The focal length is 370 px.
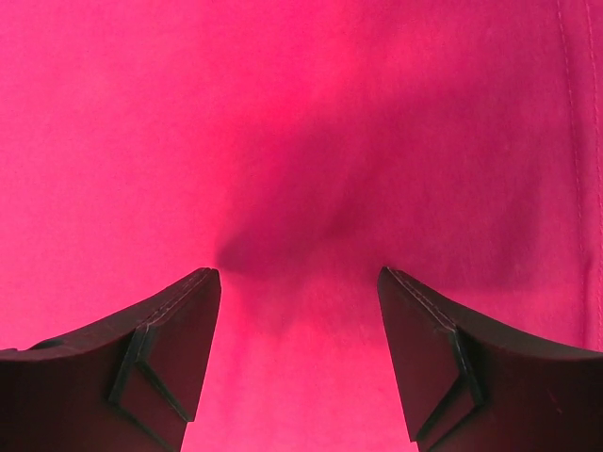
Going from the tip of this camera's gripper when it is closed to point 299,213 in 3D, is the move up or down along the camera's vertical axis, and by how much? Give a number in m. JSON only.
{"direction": "up", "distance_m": 0.023}

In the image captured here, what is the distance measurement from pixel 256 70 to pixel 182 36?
0.03 metres

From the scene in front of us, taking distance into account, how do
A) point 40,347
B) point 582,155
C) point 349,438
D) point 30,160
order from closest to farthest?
1. point 40,347
2. point 582,155
3. point 30,160
4. point 349,438

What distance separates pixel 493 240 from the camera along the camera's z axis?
0.14m

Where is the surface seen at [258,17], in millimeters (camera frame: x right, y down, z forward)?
(-13, -65, 114)

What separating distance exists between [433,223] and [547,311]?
2.45 inches

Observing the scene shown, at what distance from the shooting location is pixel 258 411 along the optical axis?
0.17 meters

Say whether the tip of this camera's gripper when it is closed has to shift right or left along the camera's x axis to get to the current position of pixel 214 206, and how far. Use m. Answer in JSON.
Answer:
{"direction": "left", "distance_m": 0.029}

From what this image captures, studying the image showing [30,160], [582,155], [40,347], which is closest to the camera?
[40,347]

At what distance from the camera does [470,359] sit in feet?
0.23

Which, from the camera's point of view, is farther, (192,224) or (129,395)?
(192,224)

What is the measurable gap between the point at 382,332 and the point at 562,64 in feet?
0.36

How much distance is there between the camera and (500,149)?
0.12m

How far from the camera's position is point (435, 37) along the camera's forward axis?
0.364 ft

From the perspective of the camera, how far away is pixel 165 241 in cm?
14.7

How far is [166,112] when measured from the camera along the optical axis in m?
0.13

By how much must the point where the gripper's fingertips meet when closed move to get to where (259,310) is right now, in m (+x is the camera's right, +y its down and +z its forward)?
(-0.014, 0.017, 0.006)

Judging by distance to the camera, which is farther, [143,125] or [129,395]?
[143,125]

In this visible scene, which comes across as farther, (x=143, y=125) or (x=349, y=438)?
(x=349, y=438)

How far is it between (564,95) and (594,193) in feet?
0.12

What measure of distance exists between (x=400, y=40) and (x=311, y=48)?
0.03 m

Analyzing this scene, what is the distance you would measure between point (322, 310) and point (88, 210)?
0.10 m

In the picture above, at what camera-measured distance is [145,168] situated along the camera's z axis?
13.7 cm

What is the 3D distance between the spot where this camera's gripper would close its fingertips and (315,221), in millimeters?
26

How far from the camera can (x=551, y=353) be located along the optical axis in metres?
0.06

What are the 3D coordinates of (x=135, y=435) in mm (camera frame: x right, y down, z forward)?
(-34, 44, 76)

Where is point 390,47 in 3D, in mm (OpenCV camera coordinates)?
(28, -55, 114)
